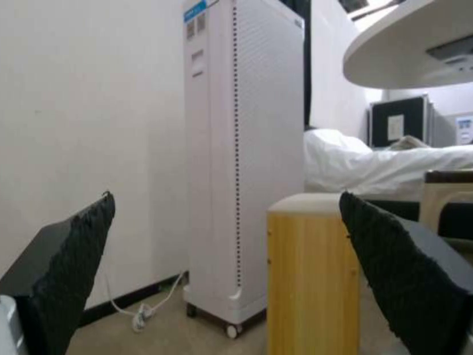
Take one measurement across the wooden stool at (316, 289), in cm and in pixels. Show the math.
True size ≈ 21.8 cm
Opposite edges: (268, 289), (358, 289)
Size in pixels = 358 − 268 = 90 px
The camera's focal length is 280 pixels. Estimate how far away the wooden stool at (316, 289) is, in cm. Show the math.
Distance from the camera = focal length × true size / size in pixels = 280 × 21.8 / 90 = 67.8 cm
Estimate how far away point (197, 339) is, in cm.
99.8
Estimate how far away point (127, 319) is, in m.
1.15
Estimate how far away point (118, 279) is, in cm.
124.7
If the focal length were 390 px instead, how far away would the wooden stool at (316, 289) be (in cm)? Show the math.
Distance from the camera = focal length × true size / size in pixels = 390 × 21.8 / 90 = 94.5 cm
